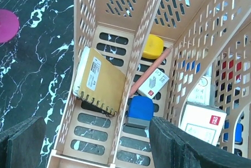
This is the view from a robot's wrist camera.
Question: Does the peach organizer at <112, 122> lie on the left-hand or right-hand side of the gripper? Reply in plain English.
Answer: To reach the peach organizer at <112, 122>, the hand has to go right.

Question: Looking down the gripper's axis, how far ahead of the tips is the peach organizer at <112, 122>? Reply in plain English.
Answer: Only counting the approach direction, the peach organizer at <112, 122> is forward of the fingertip plane by 5.1 inches.

